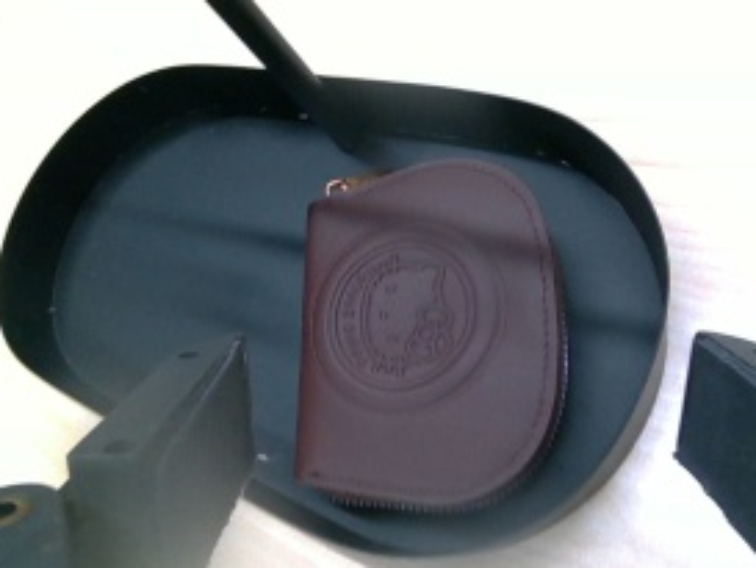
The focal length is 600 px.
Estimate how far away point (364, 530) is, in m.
0.194
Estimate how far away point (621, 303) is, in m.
0.190
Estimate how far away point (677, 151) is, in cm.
20.2
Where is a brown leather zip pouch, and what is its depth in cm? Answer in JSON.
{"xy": [436, 344], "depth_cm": 17.8}
